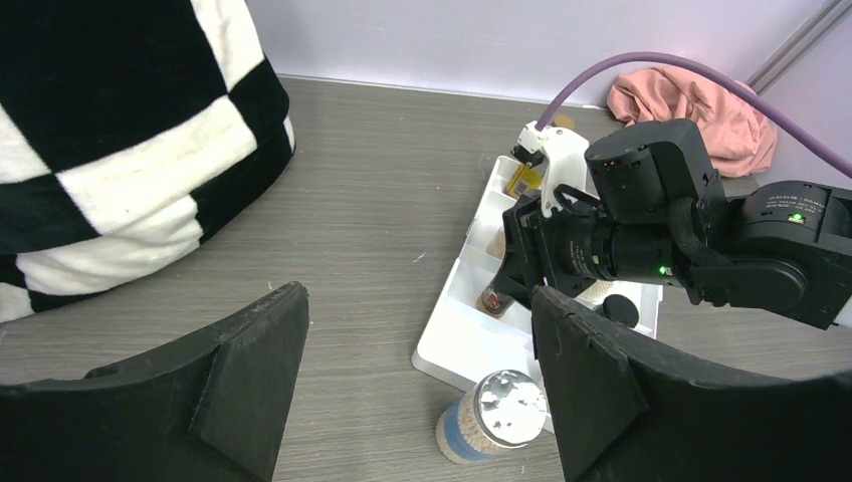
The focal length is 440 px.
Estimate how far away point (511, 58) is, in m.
0.743
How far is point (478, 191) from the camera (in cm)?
65.0
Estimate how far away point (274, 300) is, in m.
0.125
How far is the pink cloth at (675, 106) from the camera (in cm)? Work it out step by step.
Actual size ≈ 31.7 cm
Edge pixels: (618, 76), (770, 156)
Size in the image = √((770 - 618)² + (156 - 76)²) = 172 px
Distance from the camera = focal length × actual size / size in the image = 440 × 31.7 / 172 = 81.1 cm
